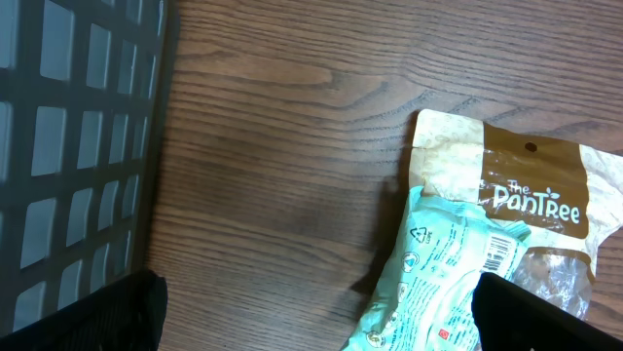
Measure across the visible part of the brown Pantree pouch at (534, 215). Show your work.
Actual size ≈ 12.9 cm
Opposite edges: (410, 176), (604, 238)
Size in pixels = √((604 - 410)² + (238 - 176)²) = 204 px
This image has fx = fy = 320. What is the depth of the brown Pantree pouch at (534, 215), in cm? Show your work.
Depth = focal length · actual size / size in pixels = 320 · 12.9 / 204 = 20.2 cm
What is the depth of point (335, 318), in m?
0.25
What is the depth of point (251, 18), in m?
0.23
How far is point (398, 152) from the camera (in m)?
0.23
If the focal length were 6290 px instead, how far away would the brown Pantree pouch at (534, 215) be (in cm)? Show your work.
Depth = focal length · actual size / size in pixels = 6290 · 12.9 / 204 = 397.8 cm
